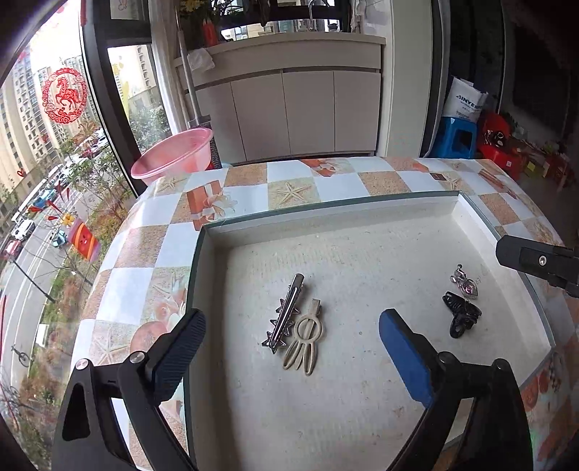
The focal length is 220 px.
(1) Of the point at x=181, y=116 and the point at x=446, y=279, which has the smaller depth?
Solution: The point at x=446, y=279.
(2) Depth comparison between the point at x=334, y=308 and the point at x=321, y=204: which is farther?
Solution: The point at x=321, y=204.
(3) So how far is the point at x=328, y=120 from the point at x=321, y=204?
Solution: 123.6 cm.
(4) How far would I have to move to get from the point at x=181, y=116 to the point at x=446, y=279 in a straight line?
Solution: 142.6 cm.
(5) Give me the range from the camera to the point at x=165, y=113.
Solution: 102.0 cm.
